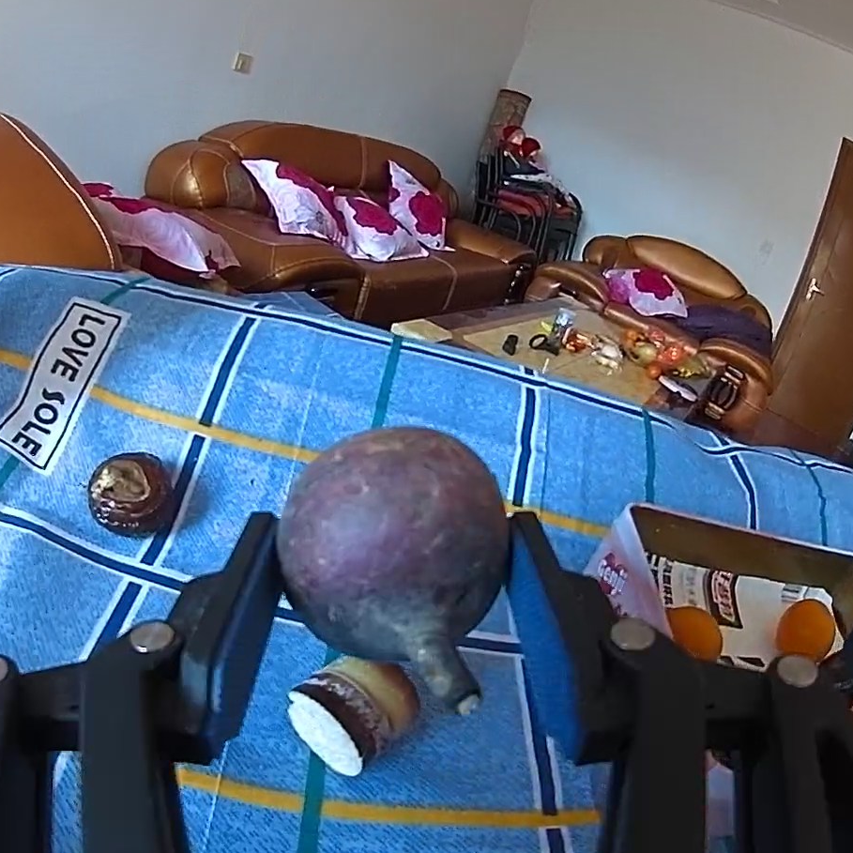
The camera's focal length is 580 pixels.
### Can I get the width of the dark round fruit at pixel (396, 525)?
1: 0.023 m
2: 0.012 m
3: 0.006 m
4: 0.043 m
4

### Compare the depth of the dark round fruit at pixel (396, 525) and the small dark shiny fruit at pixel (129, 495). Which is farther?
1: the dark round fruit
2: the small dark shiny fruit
2

